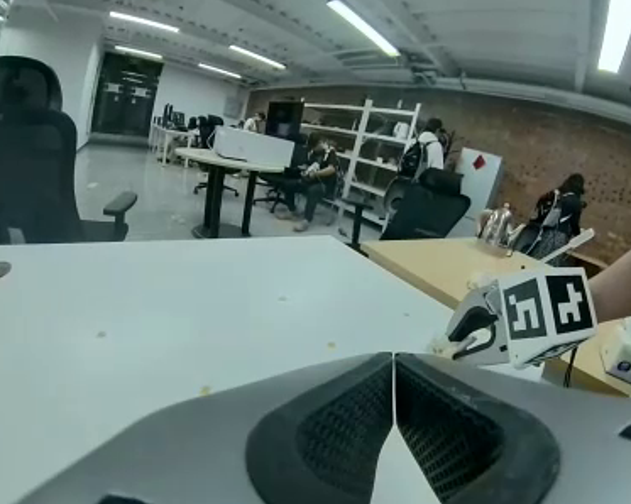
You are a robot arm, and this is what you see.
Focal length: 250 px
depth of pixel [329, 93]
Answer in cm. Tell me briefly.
In this image, the depth of pixel [329, 93] is roughly 493.8 centimeters.
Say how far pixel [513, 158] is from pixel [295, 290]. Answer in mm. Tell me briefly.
Taking depth into account, pixel [513, 158] and pixel [295, 290] are 3568 millimeters apart.
